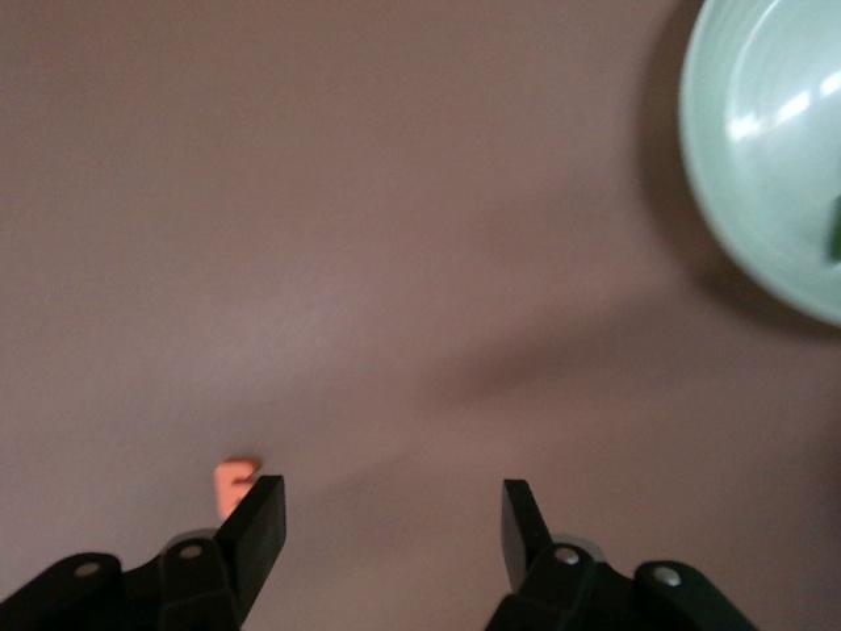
(1) Tell me whether the mint green plate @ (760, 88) is above or below the gripper axis in the wrist view, and how far.
Solution: Looks like 0.161 m up.
(2) Tell me the sideways distance I'd have to cover to line up with the mint green plate.
Solution: Looks like 0.162 m right.
(3) Along the gripper's pointing direction, how far is the fingertip plane from the mint green plate?
Solution: Roughly 0.079 m.
